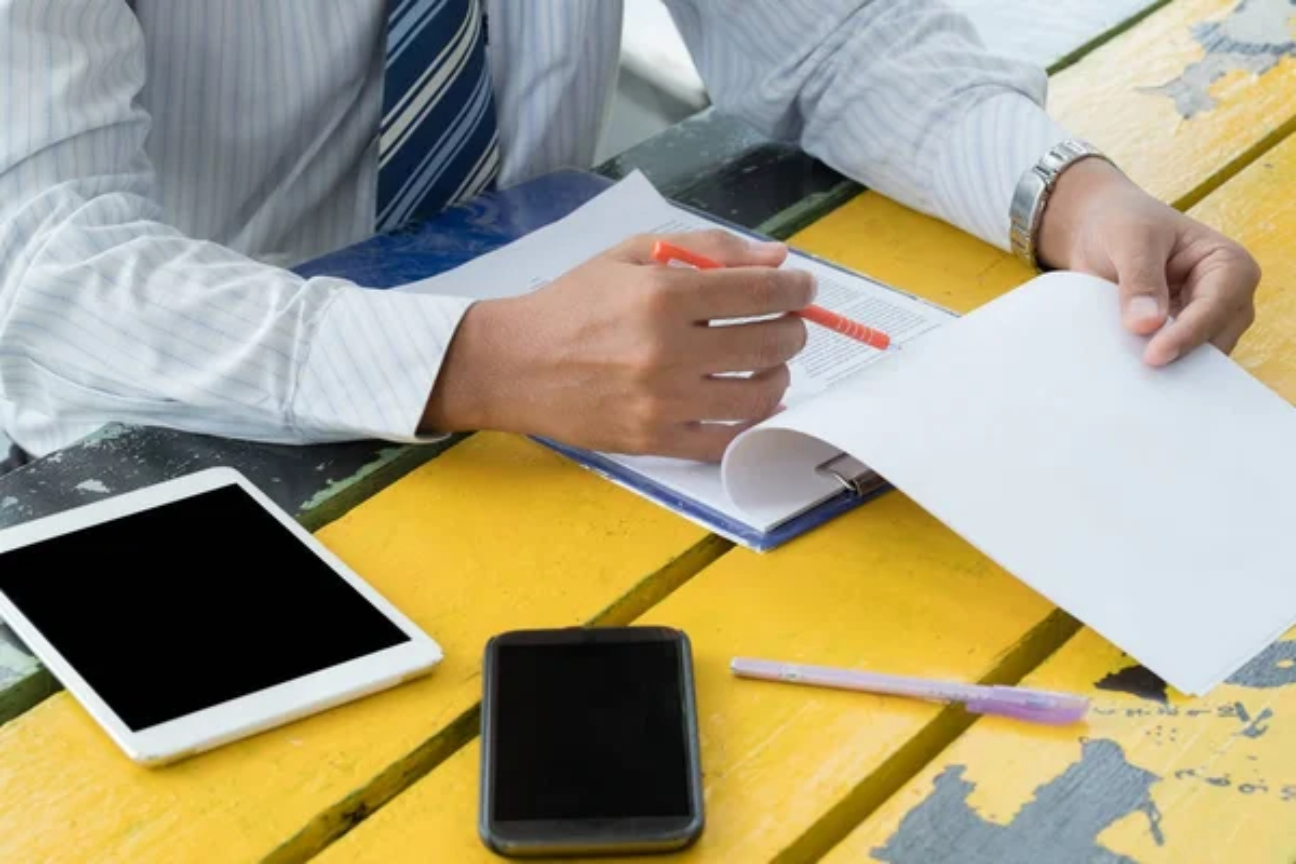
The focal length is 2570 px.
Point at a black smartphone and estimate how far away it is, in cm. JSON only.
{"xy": [590, 741], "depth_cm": 92.6}
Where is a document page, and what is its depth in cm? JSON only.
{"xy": [666, 217], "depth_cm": 125.8}
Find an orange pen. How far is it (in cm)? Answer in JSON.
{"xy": [806, 314], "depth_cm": 109.3}
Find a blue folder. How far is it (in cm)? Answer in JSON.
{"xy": [500, 232], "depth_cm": 127.8}
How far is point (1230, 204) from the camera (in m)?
1.30
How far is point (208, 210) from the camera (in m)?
1.33
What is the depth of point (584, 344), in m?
1.08
